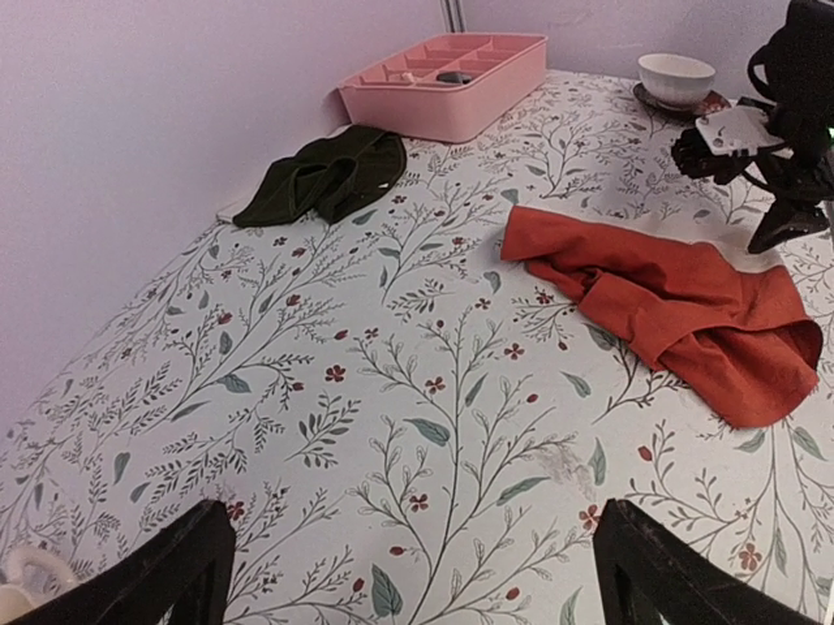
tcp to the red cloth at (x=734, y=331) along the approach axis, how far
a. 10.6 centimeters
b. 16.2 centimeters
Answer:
b. 16.2 centimeters
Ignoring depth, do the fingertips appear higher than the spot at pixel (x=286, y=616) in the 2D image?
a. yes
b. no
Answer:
a. yes
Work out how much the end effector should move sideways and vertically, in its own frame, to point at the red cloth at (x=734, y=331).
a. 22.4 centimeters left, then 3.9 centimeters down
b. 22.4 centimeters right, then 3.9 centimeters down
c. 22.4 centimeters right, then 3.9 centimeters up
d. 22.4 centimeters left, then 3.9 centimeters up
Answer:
b. 22.4 centimeters right, then 3.9 centimeters down
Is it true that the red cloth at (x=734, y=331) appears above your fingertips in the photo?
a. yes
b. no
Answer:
a. yes
